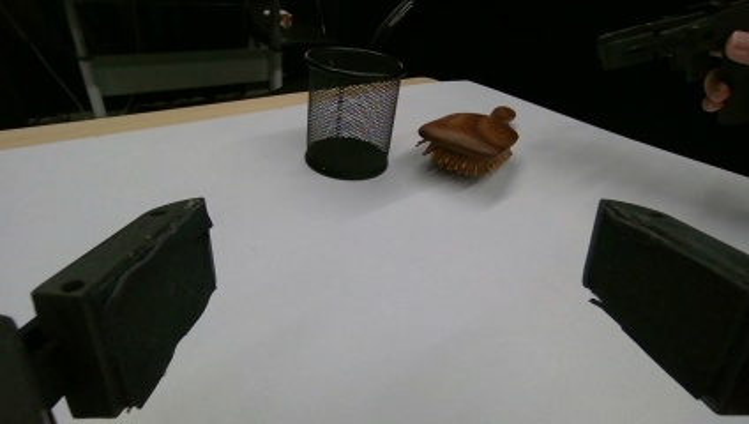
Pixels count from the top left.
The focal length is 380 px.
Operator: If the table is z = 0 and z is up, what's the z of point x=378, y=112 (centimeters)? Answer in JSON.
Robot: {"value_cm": 6.4}
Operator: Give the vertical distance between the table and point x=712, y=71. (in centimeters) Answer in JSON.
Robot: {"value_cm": 12.5}
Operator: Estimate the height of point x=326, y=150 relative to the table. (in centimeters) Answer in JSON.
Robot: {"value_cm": 2.5}
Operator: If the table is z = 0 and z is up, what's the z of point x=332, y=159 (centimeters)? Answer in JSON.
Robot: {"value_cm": 1.8}
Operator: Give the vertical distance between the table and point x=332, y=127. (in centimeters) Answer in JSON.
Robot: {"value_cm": 4.8}
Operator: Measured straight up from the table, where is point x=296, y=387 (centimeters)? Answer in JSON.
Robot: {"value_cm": 0.0}
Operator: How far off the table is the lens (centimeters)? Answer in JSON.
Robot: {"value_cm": 17.7}
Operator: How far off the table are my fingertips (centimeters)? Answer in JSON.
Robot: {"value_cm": 11.4}
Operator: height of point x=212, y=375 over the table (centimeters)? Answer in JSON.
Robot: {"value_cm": 0.0}
